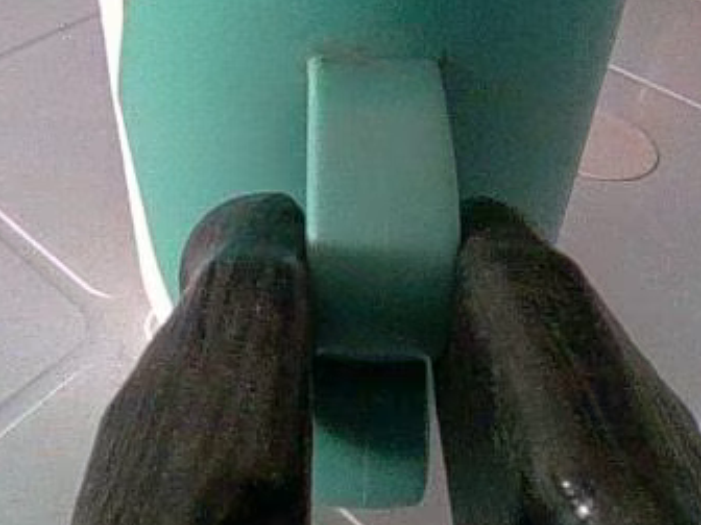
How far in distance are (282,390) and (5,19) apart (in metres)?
0.237

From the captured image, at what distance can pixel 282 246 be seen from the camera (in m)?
0.078

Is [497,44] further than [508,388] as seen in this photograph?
Yes

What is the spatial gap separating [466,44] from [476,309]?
0.037 metres

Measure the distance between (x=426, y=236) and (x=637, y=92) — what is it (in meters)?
0.232

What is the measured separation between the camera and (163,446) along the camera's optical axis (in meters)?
0.061

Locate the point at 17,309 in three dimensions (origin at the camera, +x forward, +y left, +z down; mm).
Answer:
(164, 66, 9)

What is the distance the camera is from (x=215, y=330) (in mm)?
68

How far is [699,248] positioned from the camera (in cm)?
22.2

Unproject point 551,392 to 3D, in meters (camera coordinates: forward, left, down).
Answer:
(0.065, -0.015, 0.010)

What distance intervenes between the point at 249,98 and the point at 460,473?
52mm

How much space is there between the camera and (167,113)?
0.117 m

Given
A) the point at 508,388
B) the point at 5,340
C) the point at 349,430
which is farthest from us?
the point at 5,340

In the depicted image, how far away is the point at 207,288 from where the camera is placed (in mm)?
72

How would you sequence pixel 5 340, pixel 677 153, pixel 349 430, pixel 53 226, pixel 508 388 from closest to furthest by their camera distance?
1. pixel 508 388
2. pixel 349 430
3. pixel 5 340
4. pixel 53 226
5. pixel 677 153

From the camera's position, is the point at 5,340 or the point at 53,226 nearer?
the point at 5,340

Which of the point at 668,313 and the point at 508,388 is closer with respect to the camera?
the point at 508,388

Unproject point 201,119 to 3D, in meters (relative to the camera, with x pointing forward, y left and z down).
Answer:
(0.111, 0.020, -0.019)

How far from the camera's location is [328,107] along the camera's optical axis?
3.55 inches

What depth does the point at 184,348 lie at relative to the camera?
67mm

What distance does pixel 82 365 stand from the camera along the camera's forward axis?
15.6 cm

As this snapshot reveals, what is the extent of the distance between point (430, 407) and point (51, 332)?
98mm
